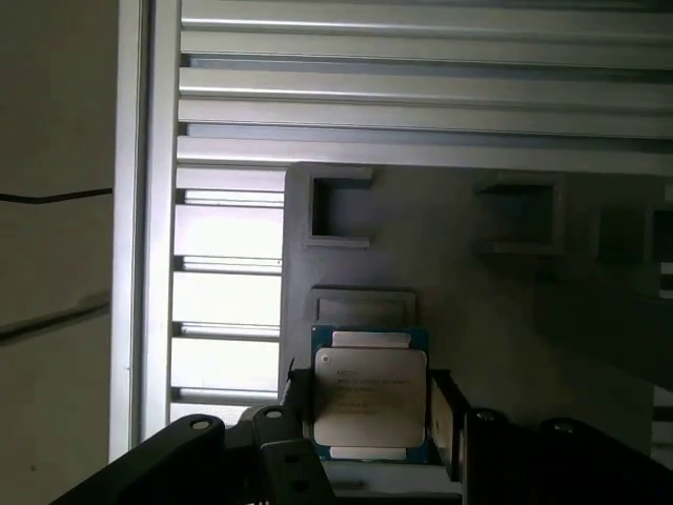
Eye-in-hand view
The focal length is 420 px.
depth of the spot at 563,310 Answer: 204 millimeters.
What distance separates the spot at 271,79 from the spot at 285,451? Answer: 211 millimeters.
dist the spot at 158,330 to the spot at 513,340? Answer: 209 millimeters.
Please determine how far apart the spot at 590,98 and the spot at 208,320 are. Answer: 259 millimeters.
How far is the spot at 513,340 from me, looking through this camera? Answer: 238 millimeters.
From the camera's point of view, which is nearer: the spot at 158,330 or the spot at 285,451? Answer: The spot at 285,451.
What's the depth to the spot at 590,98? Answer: 239 millimeters.
